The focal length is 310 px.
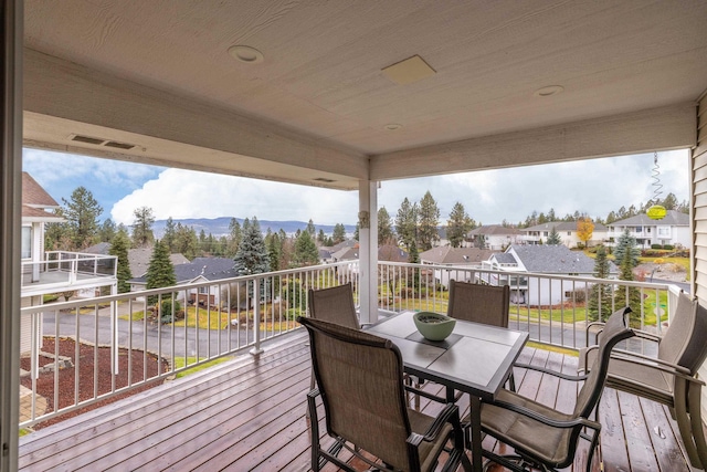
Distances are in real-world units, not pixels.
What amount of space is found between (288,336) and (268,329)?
15.1 inches

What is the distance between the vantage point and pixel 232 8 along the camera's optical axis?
1516mm

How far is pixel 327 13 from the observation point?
1.55 metres

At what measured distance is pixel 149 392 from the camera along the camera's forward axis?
2836mm

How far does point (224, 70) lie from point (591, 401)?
2.88m

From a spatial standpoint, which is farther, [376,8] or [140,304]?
[140,304]

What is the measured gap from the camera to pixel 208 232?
18.9 ft

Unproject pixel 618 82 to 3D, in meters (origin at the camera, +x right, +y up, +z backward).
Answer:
(2.01, 1.16, -2.32)

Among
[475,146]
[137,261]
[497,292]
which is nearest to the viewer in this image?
[497,292]

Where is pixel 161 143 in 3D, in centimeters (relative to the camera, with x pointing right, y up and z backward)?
(-167, 81, -266)

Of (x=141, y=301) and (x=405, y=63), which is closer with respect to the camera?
(x=405, y=63)

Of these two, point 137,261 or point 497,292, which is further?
point 137,261

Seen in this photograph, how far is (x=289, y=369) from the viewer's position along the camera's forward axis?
3.38 metres

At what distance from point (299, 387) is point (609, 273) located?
12.9 feet

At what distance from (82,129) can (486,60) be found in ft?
9.69

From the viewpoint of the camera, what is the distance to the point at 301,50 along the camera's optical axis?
6.14ft

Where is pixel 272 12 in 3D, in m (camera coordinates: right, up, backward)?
(-0.41, 1.12, -1.54)

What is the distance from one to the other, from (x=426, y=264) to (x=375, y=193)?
1.42 m

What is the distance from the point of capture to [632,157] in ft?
11.4

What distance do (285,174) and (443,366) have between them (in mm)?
3386

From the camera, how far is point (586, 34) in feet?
5.65

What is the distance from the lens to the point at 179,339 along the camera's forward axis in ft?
13.9

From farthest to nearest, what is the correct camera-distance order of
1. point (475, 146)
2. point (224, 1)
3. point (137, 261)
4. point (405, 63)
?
point (137, 261) → point (475, 146) → point (405, 63) → point (224, 1)
